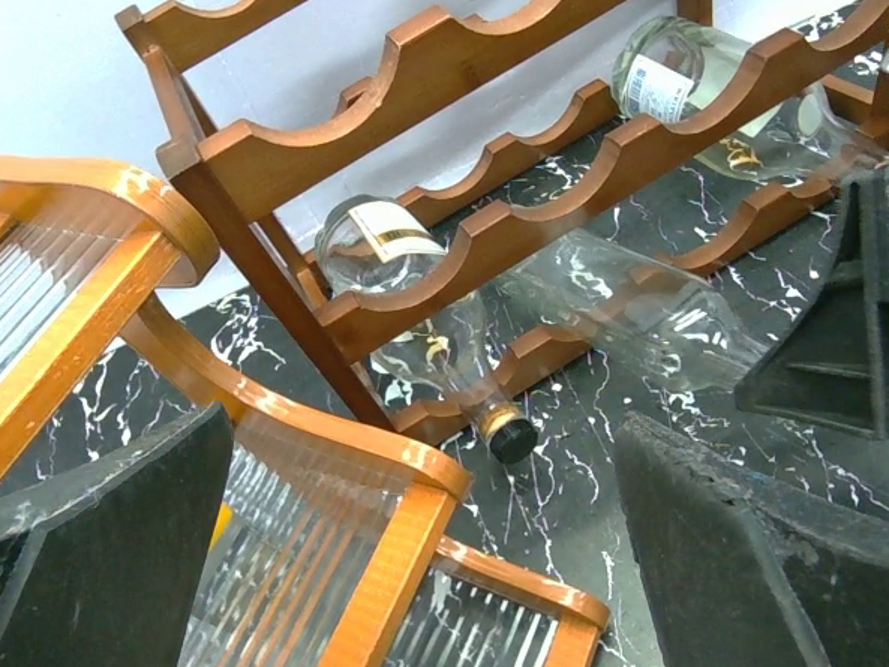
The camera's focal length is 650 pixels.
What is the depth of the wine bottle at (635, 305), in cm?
40.9
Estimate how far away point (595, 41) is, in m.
0.58
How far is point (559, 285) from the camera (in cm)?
43.4
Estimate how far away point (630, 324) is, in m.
0.39
